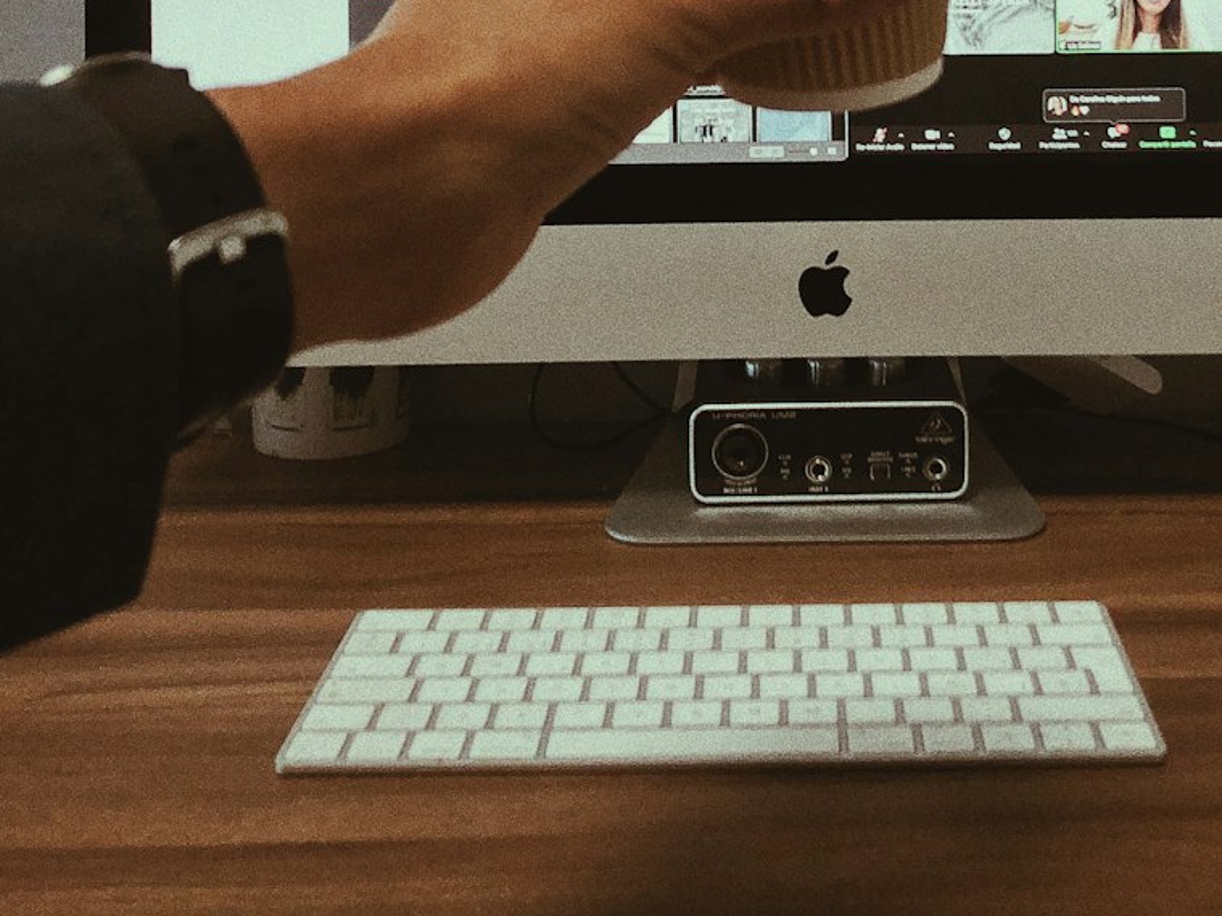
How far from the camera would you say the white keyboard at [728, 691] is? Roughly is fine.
About 78 centimeters.
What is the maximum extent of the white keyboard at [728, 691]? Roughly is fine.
About 26 centimeters.
